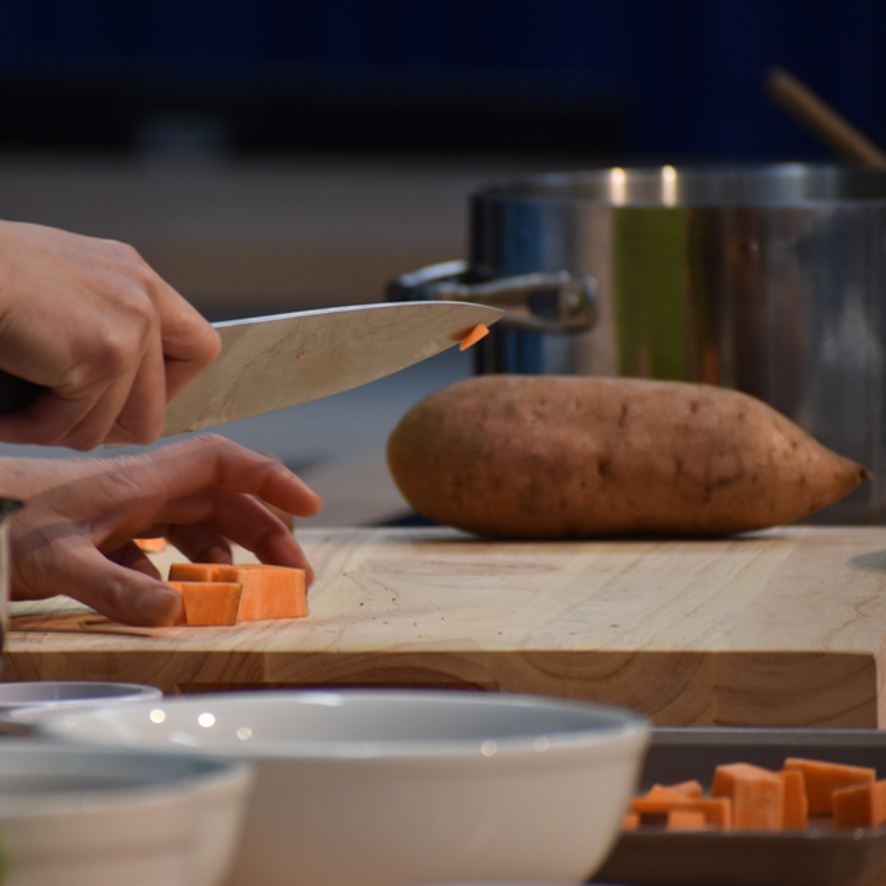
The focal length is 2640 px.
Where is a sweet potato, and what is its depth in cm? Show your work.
Pixel: (608, 458)
Edge pixels: (388, 450), (865, 471)
Apparent span = √((865 − 388)² + (471 − 450)²) = 477 px
Physical span ≈ 22.4 cm
Depth = focal length × physical span ÷ apparent span = 2640 × 22.4 ÷ 477 = 124.0 cm
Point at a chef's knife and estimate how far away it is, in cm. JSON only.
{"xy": [215, 391], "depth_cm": 110.2}
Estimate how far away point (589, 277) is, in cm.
133.3
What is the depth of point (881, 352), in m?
1.32
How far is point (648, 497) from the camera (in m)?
1.23
